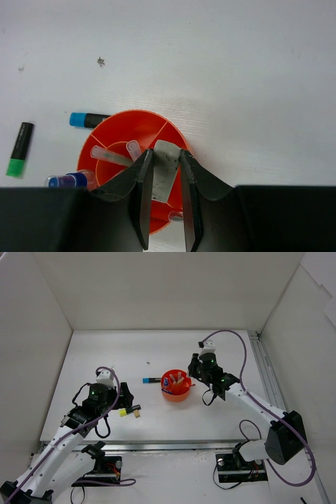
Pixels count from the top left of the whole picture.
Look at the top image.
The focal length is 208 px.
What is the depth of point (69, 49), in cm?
43.2
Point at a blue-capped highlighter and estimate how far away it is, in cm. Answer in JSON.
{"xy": [87, 120], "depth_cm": 36.4}
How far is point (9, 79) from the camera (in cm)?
45.4
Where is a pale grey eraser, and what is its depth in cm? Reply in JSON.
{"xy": [165, 170], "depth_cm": 15.2}
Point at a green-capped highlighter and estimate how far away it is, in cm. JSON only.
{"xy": [19, 149], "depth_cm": 38.8}
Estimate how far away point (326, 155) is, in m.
0.280
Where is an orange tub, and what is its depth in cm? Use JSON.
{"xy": [131, 118], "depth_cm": 28.1}
